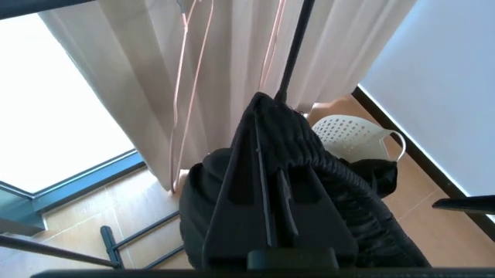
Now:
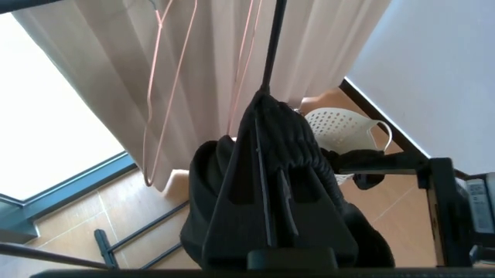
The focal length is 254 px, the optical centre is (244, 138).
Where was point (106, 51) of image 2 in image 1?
[124, 50]
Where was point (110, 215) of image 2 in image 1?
[117, 212]
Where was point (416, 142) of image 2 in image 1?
[429, 154]
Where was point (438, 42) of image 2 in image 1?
[458, 53]
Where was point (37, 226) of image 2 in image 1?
[45, 219]
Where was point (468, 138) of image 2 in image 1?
[485, 153]
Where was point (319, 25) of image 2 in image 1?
[336, 32]
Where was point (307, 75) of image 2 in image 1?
[321, 81]
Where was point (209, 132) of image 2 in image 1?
[220, 134]
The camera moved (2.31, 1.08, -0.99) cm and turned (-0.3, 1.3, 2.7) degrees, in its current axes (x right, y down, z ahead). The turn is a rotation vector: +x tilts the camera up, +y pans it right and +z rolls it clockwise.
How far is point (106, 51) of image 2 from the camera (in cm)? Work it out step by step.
In image 1: (124, 50)
Lens distortion: small
With the camera's turn undone = (124, 50) rotated by (0.3, -1.3, -2.7) degrees = (113, 53)
Shift in x = 113 - 106 = 7 px, too small to triangulate
Depth by eye ≈ 62.0 cm
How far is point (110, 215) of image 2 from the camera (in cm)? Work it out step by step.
In image 1: (117, 212)
Lens distortion: small
With the camera's turn undone = (117, 212) rotated by (0.3, -1.3, -2.7) degrees = (114, 217)
Shift in x = 114 - 110 = 4 px, too small to triangulate
Depth by eye ≈ 128.2 cm
